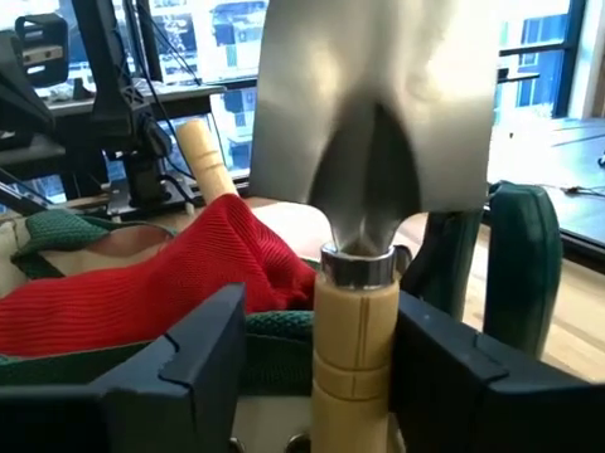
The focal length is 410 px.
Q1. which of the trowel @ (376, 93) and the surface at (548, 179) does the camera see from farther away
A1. The surface at (548, 179) is farther.

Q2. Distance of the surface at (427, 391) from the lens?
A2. I'd say 7.5 centimeters.

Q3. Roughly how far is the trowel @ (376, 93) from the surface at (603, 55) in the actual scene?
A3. Close to 485.3 centimeters.

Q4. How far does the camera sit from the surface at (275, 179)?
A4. 7.9 centimeters.

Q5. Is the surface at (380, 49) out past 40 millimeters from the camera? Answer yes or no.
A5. Yes

